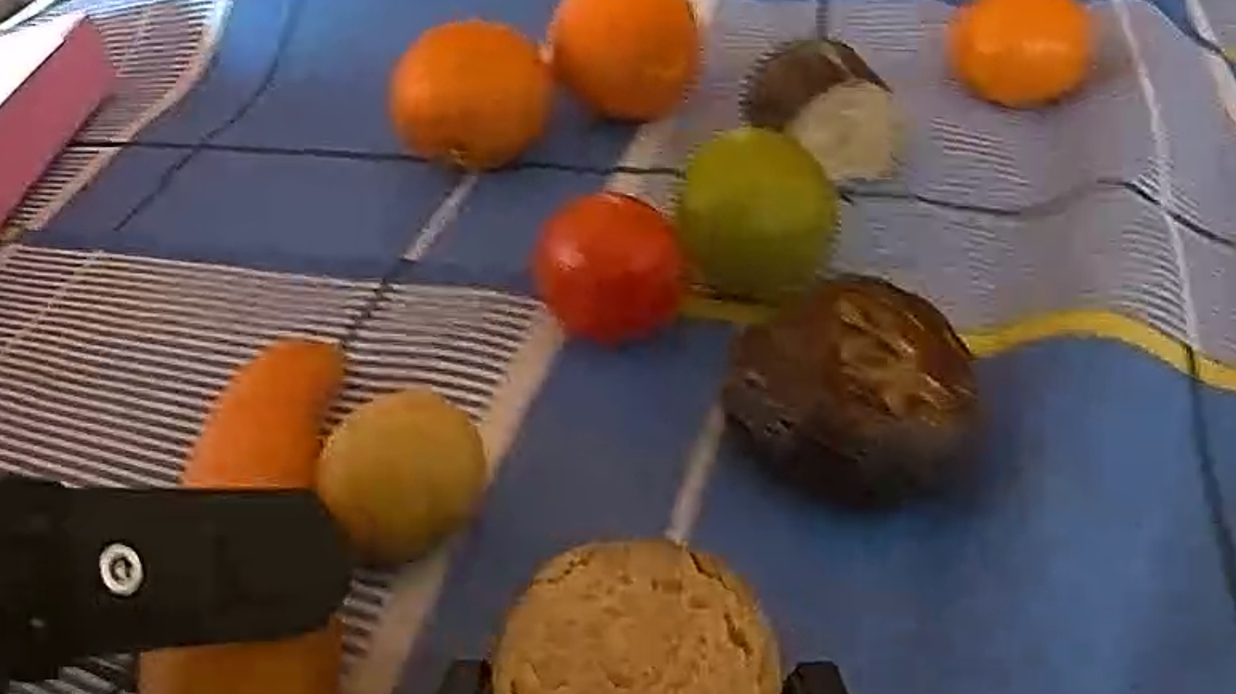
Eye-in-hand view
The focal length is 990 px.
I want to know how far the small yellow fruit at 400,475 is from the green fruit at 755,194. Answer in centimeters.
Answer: 8.4
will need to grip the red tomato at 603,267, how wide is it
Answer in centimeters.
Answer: 2.8
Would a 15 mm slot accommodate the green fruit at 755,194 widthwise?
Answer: No
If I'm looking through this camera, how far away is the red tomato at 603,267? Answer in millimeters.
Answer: 176
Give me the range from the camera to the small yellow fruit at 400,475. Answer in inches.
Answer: 5.8
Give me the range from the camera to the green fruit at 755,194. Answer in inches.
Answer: 7.1
